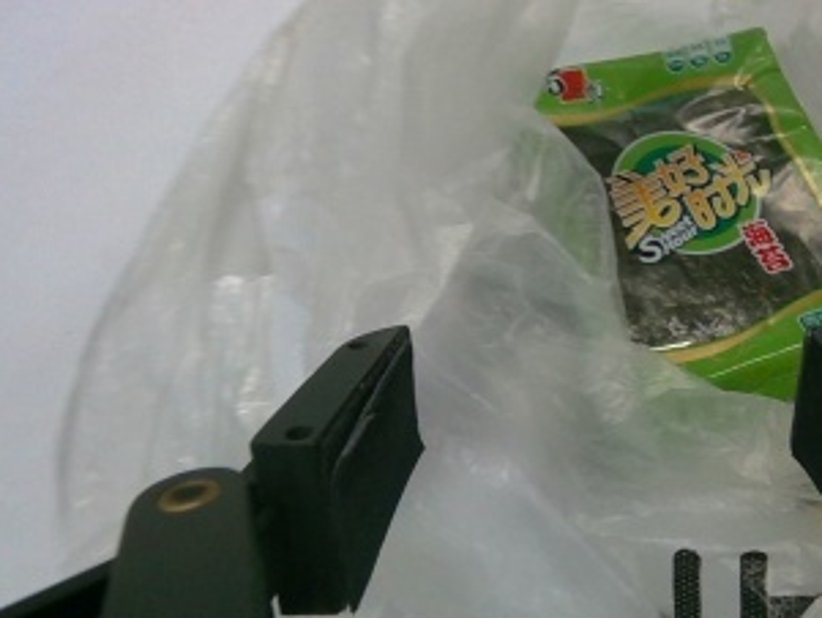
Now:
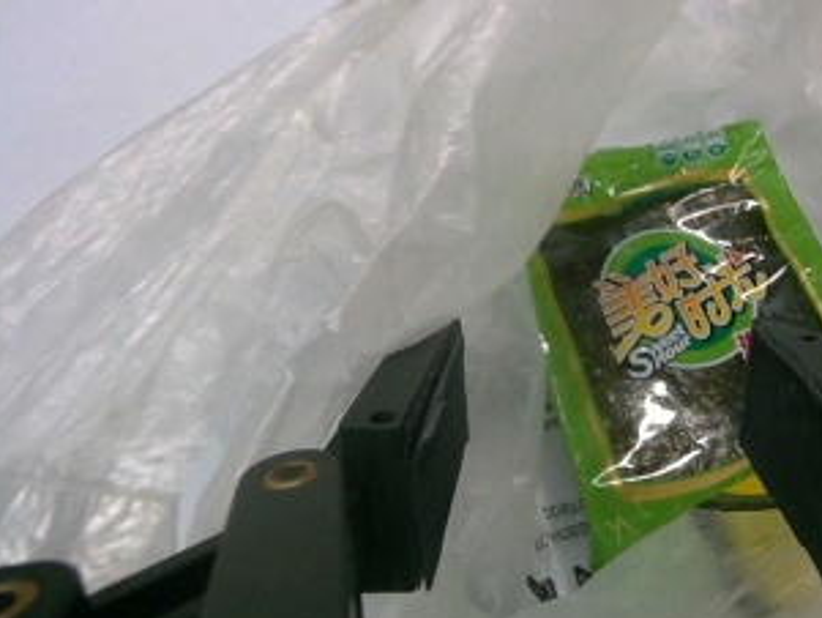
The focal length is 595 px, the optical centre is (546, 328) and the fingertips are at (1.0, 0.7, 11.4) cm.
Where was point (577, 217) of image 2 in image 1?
[588, 119]
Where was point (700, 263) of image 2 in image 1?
[707, 162]
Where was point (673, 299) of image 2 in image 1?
[680, 194]
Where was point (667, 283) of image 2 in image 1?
[675, 179]
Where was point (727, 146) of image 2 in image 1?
[733, 53]
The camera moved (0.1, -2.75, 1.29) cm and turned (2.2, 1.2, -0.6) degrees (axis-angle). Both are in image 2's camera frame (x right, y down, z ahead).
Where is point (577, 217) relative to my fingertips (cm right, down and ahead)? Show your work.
Same point in image 1: (588, 119)
Lens distortion: small
With the camera's turn undone = (588, 119) rotated by (-2.2, -1.2, 0.6) degrees = (577, 145)
Disparity in y = 145 - 217 = -72 px
Pixels from centre = 145 - 328 = -183 px
Depth = (focal length · move down - pixels from centre · move ahead) / disparity = (595 · (-2.75) - (-183) · 1.29) / (-72) = (-1636.25 - (-236.07)) / (-72) = -1400.18 / (-72) = 19.4 cm
Right of the camera = (x - centre x) · depth / focal length = (577 - 546) · 19.4 / 595 = 1.0 cm
Down from the camera = (y - centre y) · depth / focal length = (217 - 328) · 19.4 / 595 = -3.6 cm
From the fingertips = (right, down, depth) - fingertips = (1.0, -3.6, 19.4) - (1.0, 0.7, 11.4) = (0.0, -4.3, 8.0) cm
Would closing now pinch that exact spot? no
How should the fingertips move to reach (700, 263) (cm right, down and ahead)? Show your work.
Same point in image 1: (707, 162)
Lens distortion: small
With the camera's turn undone = (707, 162) rotated by (-2.2, -1.2, 0.6) degrees = (694, 189)
Disparity in y = 189 - 263 = -74 px
Pixels from centre = 189 - 328 = -139 px
Depth = (focal length · move down - pixels from centre · move ahead) / disparity = (595 · (-2.75) - (-139) · 1.29) / (-74) = (-1636.25 - (-179.31)) / (-74) = -1456.94 / (-74) = 19.7 cm
Right of the camera = (x - centre x) · depth / focal length = (700 - 546) · 19.7 / 595 = 5.1 cm
Down from the camera = (y - centre y) · depth / focal length = (263 - 328) · 19.7 / 595 = -2.2 cm
From the fingertips = (right, down, depth) - fingertips = (5.1, -2.2, 19.7) - (1.0, 0.7, 11.4) = (4.1, -2.9, 8.3) cm
Would closing now pinch that exact spot? no
